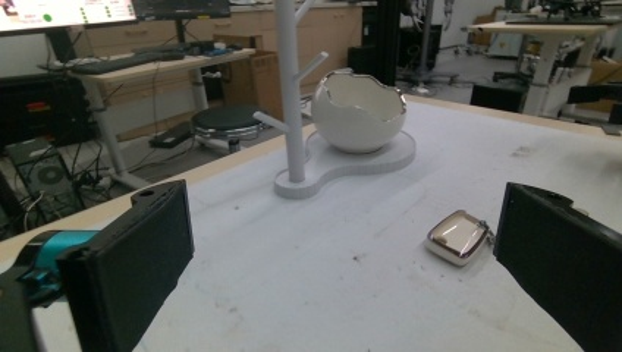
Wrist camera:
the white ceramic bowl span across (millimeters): 125
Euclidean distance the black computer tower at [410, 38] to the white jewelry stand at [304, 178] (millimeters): 3733
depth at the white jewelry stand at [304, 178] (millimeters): 396
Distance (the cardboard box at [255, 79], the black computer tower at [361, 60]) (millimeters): 1400
